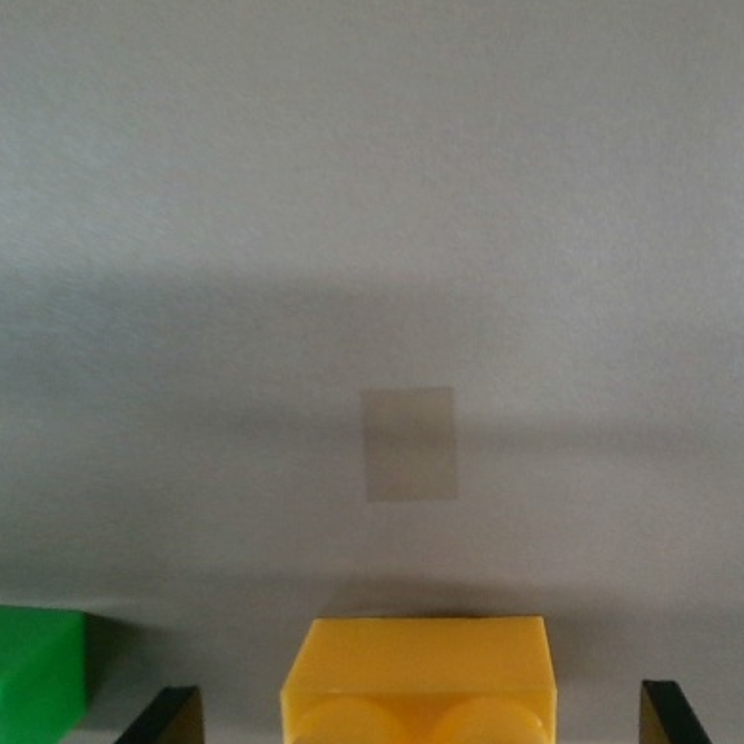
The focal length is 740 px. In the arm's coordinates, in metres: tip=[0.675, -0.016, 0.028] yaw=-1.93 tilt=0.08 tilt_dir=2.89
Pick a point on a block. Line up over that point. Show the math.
Block: pixel (413, 714)
Where the gripper would land: (426, 678)
Offset right in the picture ≈ -0.003 m
Offset up in the picture ≈ -0.006 m
Picture right, in the arm's axes = (cos(yaw), sin(yaw)) = (cos(-1.93), sin(-1.93)) = (-0.352, -0.936)
Picture up, in the arm's axes = (-sin(yaw), cos(yaw)) = (0.936, -0.352)
Move = offset right · picture right + offset up · picture up = -0.003 · (-0.352, -0.936) + (-0.006) · (0.936, -0.352) = (-0.005, 0.005) m
New position = tip + move = (0.675, -0.016) + (-0.005, 0.005) = (0.670, -0.011) m
Distance to move = √((-0.005)² + 0.005²) = 0.007 m
Lined up already (within 0.02 m)? 0.007 < 0.02, so yes
